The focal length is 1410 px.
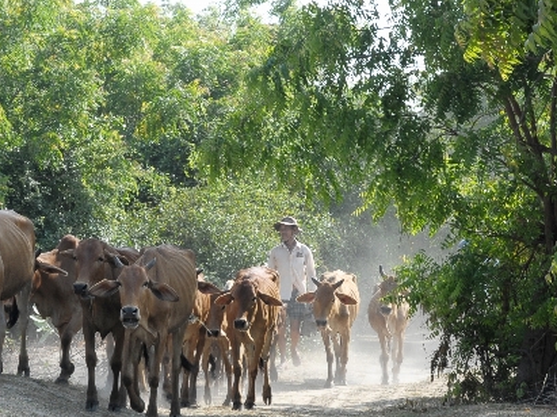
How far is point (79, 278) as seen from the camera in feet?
52.5

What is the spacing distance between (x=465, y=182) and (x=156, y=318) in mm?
5167

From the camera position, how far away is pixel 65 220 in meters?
26.8

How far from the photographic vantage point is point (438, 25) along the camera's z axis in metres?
15.5

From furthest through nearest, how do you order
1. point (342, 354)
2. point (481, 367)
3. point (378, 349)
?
point (378, 349)
point (342, 354)
point (481, 367)

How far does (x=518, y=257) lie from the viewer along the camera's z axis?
56.1ft

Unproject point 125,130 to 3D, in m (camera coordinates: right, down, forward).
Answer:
(-3.47, -1.77, 31.75)

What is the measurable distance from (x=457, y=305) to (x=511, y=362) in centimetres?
94

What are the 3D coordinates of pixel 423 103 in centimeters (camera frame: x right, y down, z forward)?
(172, -125, 1706)

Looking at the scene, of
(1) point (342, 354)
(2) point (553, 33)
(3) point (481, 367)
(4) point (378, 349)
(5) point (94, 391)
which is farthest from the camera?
(4) point (378, 349)

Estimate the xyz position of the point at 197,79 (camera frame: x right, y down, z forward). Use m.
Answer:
(-2.06, -3.28, 35.68)

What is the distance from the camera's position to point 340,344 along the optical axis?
25.6 metres

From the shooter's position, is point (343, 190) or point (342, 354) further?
point (342, 354)

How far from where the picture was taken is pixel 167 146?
34785 millimetres

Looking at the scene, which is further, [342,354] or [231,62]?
[231,62]

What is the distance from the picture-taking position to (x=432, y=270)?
17650 mm

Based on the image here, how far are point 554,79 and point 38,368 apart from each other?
33.3 feet

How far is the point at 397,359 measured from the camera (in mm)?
27776

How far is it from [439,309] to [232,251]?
11.5 m

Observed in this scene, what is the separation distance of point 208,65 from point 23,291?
18.6m

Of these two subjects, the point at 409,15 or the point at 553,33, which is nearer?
the point at 553,33

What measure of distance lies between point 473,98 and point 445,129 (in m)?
0.58

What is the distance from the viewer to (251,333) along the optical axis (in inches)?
688
